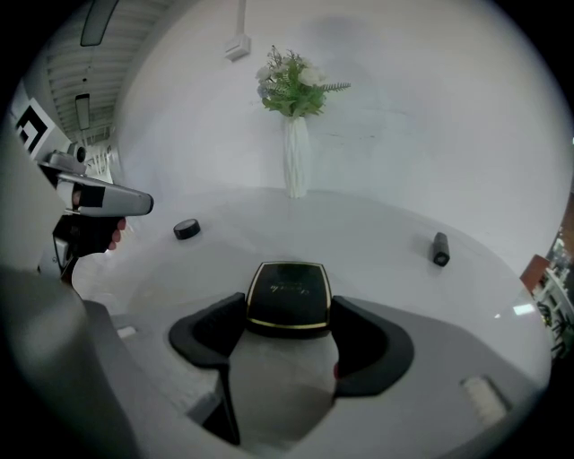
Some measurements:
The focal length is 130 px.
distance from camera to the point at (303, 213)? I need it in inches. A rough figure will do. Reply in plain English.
The z-distance from the camera to the point at (303, 213) is 11 inches.
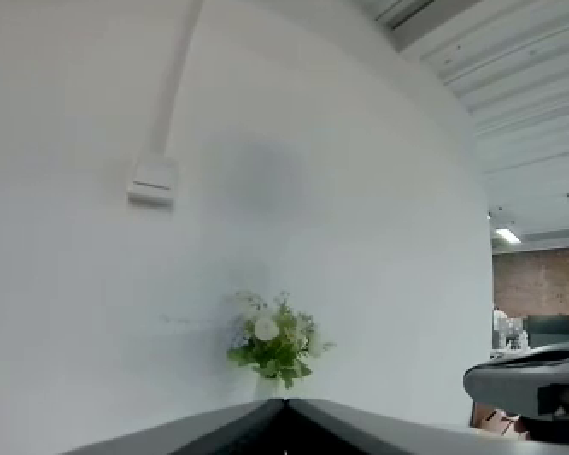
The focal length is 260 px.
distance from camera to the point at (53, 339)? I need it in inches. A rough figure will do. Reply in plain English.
The z-distance from the camera to the point at (53, 339) is 13 inches.
